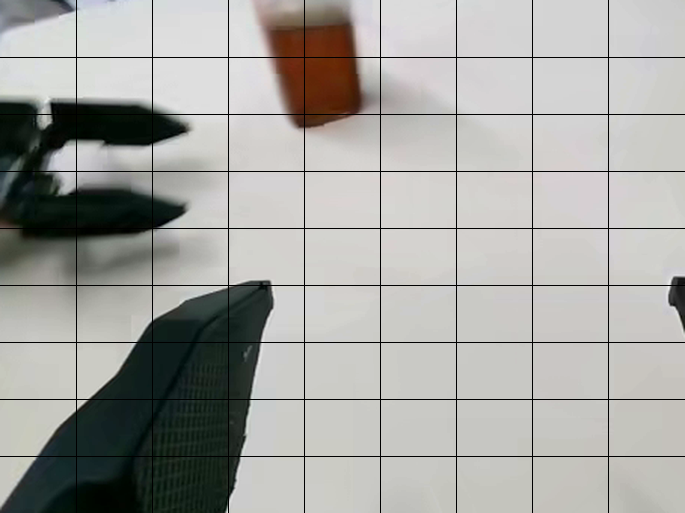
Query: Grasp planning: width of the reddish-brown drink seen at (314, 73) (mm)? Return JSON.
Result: {"answer_mm": 53}
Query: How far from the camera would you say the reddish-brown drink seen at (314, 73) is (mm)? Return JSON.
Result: {"answer_mm": 397}
